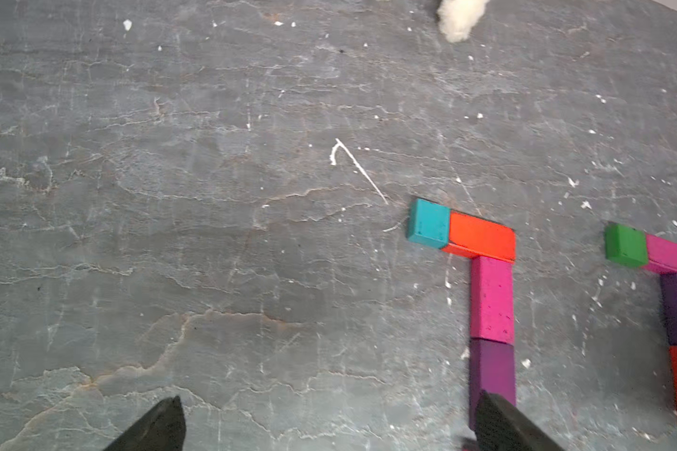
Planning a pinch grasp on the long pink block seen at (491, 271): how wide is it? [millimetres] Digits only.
33
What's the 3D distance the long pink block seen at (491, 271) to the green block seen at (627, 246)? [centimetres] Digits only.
14.8
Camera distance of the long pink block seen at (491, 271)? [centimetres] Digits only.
25.7
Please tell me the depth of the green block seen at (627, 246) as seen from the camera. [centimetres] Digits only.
29.1
